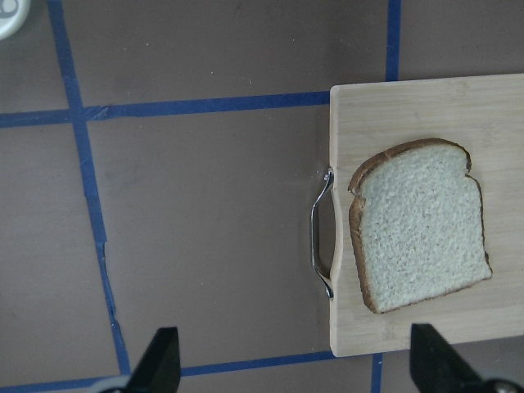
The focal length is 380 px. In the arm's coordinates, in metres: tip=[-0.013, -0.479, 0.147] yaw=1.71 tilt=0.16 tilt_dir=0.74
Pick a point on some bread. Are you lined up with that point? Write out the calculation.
Bread: at (417, 228)
Where the gripper would land: (260, 220)
Gap right in the picture ≈ 0.124 m
Gap up in the picture ≈ -0.006 m
Picture right, in the arm's axes = (cos(yaw), sin(yaw)) = (cos(1.71), sin(1.71)) = (-0.139, 0.990)
Picture up, in the arm's axes = (-sin(yaw), cos(yaw)) = (-0.990, -0.139)
Move = gap right × picture right + gap up × picture up = 0.124 × (-0.139, 0.990) + (-0.006) × (-0.990, -0.139) = (-0.011, 0.124) m
Target = tip + move = (-0.013, -0.479) + (-0.011, 0.124) = (-0.024, -0.355) m
Length of the move = √((-0.011)² + 0.124²) = 0.124 m
Lined up (within 0.02 m)? 0.124 ≥ 0.02, so no
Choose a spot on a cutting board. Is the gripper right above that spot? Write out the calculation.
Cutting board: at (476, 112)
Where the gripper would land: (260, 220)
Gap right in the picture ≈ 0.166 m
Gap up in the picture ≈ 0.083 m
Picture right, in the arm's axes = (cos(yaw), sin(yaw)) = (cos(1.71), sin(1.71)) = (-0.139, 0.990)
Picture up, in the arm's axes = (-sin(yaw), cos(yaw)) = (-0.990, -0.139)
Move = gap right × picture right + gap up × picture up = 0.166 × (-0.139, 0.990) + 0.083 × (-0.990, -0.139) = (-0.105, 0.153) m
Target = tip + move = (-0.013, -0.479) + (-0.105, 0.153) = (-0.118, -0.326) m
Length of the move = √((-0.105)² + 0.153²) = 0.186 m
Lined up (within 0.02 m)? 0.186 ≥ 0.02, so no
